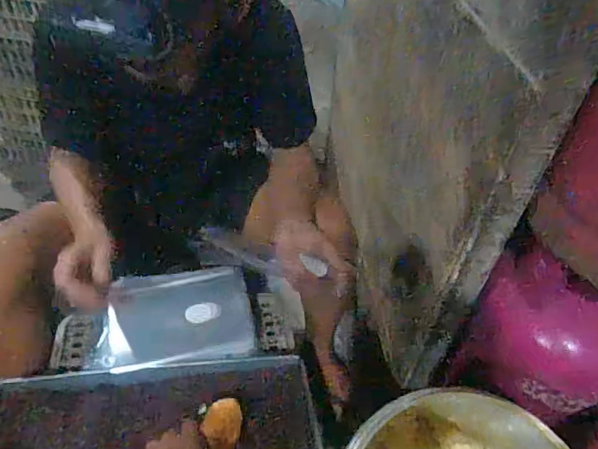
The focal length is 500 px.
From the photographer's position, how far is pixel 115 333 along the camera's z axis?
2.611 feet

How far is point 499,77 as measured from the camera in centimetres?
56.2

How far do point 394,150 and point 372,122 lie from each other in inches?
6.10

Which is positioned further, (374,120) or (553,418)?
(374,120)

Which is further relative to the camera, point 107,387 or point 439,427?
point 439,427

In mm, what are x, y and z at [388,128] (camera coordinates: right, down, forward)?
(169, -180, 944)

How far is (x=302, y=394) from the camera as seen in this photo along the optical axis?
799 mm

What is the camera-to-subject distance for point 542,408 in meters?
0.762

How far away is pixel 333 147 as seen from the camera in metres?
1.502

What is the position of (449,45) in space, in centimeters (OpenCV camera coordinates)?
(20.5, -24.4, 68.3)

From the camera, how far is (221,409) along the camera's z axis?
678 millimetres

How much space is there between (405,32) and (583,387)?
61.5 centimetres

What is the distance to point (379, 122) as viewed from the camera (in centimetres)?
100.1

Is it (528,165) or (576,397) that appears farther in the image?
(576,397)

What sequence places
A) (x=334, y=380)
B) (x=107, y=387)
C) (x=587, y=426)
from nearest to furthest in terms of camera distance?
(x=587, y=426) → (x=107, y=387) → (x=334, y=380)

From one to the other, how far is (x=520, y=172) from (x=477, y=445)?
499 mm

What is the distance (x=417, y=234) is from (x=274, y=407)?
358 mm

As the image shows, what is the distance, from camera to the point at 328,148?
5.040 feet

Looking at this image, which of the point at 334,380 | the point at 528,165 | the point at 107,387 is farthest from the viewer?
the point at 334,380

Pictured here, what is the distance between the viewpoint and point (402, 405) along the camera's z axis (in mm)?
604

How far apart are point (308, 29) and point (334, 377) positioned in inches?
39.23

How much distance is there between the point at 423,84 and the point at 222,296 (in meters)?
0.470

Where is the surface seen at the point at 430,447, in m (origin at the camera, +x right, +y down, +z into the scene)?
(0.229, 0.389, 0.876)
